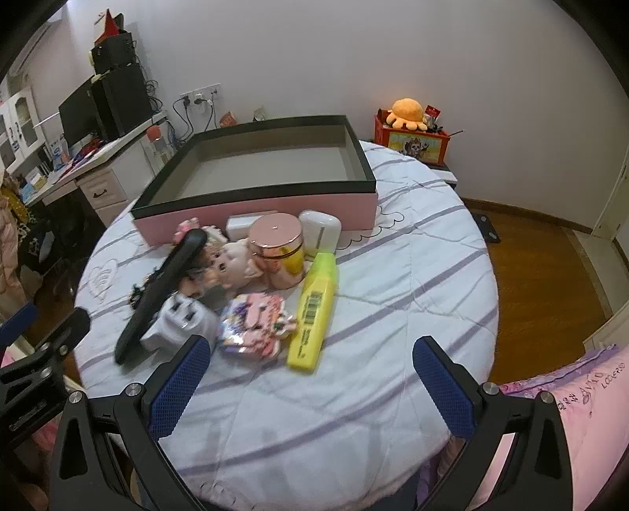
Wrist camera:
the rose-gold jar located at column 276, row 238 broader than 20 mm
Options: Yes | No
Yes

Tell me how wide the yellow highlighter located at column 319, row 282 is.
Options: 47 mm | 25 mm
25 mm

Tell me the distance between the yellow highlighter located at column 319, row 282 and the rose-gold jar located at column 276, row 238.
Options: 28 mm | 16 mm | 50 mm
50 mm

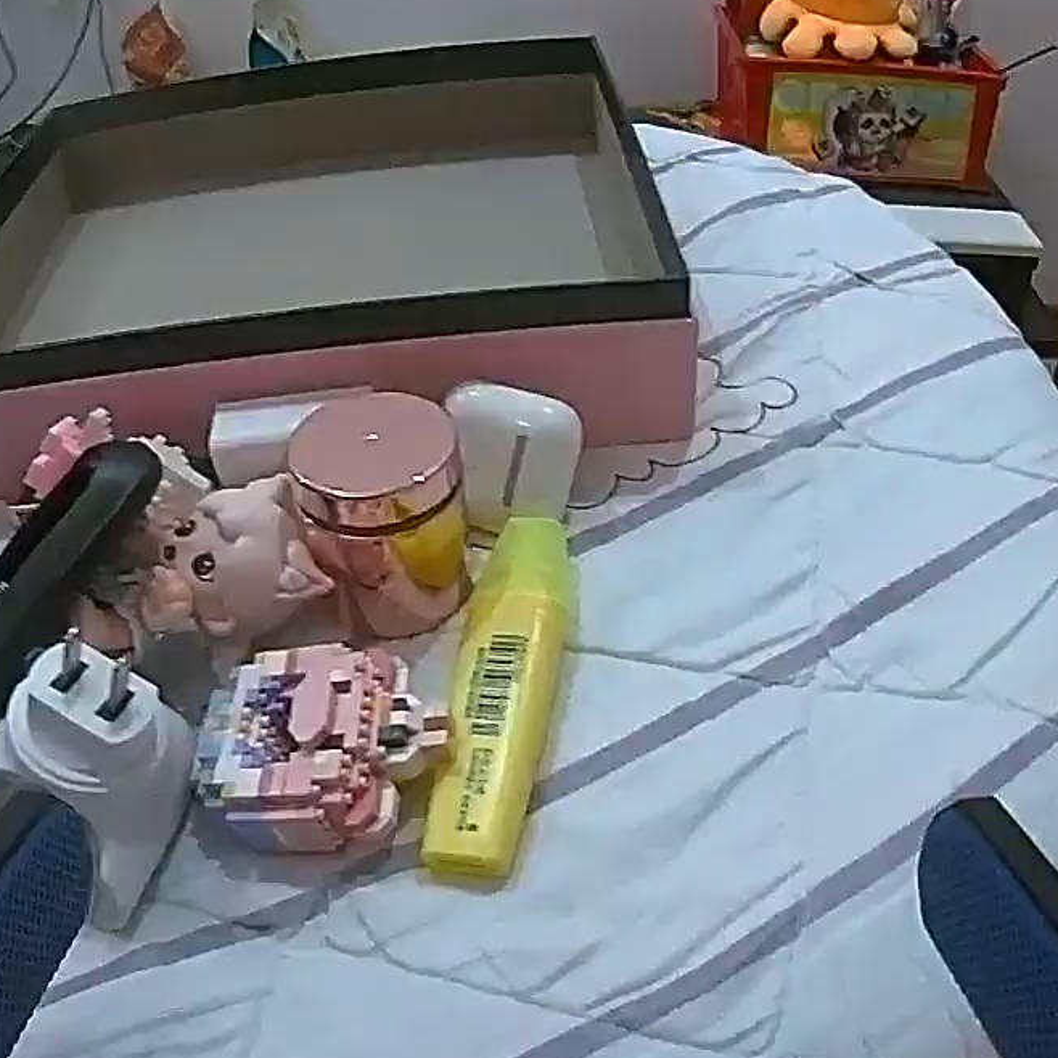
Tell me the distance between the yellow highlighter located at column 521, row 594 and the rose-gold jar located at column 378, row 478.
Options: 48 mm | 103 mm | 23 mm
48 mm

